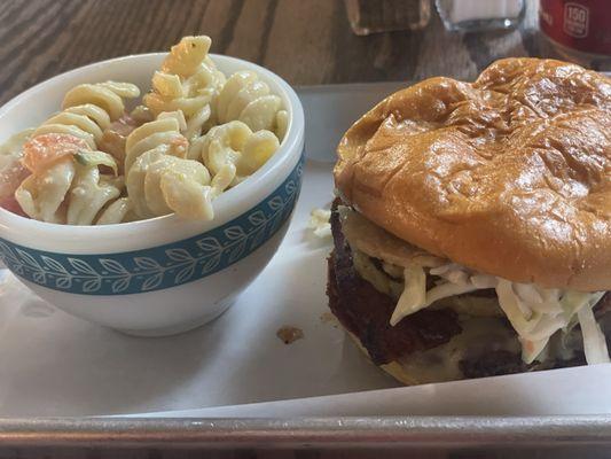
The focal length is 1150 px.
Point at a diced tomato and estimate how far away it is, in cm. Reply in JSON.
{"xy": [51, 150], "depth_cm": 40.0}
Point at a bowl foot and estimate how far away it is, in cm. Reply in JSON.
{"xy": [174, 327], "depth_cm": 43.8}
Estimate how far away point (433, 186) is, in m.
0.376
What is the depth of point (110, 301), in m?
0.407
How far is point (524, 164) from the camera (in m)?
0.380
